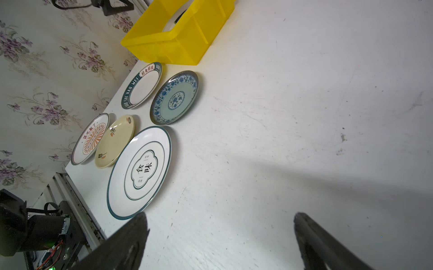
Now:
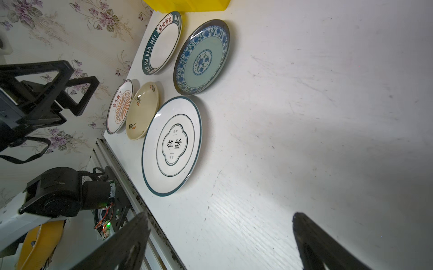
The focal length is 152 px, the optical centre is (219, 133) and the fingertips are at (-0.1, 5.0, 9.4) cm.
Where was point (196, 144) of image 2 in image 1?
[165, 166]
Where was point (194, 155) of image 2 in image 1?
[161, 176]
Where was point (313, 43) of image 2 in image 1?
[253, 90]
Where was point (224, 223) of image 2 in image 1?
[185, 236]
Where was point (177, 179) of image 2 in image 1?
[142, 201]
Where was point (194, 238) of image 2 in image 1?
[154, 259]
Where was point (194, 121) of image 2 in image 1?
[165, 146]
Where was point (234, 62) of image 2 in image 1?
[201, 101]
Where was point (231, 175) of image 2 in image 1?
[194, 190]
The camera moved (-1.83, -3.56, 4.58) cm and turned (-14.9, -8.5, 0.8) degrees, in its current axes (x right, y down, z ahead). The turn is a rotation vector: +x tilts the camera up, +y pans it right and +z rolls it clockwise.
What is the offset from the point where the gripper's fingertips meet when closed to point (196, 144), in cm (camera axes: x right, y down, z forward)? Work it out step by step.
Same point in image 1: (165, 166)
Lens distortion: small, but non-square pixels can throw off triangulation
Depth ≈ 25.7 cm
Right of the camera ≈ -3.8 cm
Down from the camera ≈ 1.7 cm
From the fingertips = (right, down, depth) − fingertips = (-3.8, 1.7, 25.7) − (-0.1, 5.0, 9.4) = (-3.7, -3.3, 16.3) cm
Between the fingers? no
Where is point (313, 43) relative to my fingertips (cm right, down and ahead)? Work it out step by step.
Same point in image 1: (253, 90)
Lens distortion: small
Corrected for the turn = (253, 90) rotated by (14.9, 8.5, -0.8) degrees = (283, 38)
Parallax in x = 283 − 313 = -30 px
Pixels from centre = 283 − 219 = 64 px
Depth = (focal length × move right − pixels from centre × move ahead) / parallax = (152 × (-1.83) − 64 × 4.58) / (-30) = (-278.16 − 293.12) / (-30) = -571.28 / (-30) = 19.0 cm
Right of the camera ≈ 11.7 cm
Down from the camera ≈ -10.6 cm
From the fingertips = (right, down, depth) − fingertips = (11.7, -10.6, 19.0) − (-0.1, 5.0, 9.4) = (11.8, -15.6, 9.6) cm
Between the fingers? no
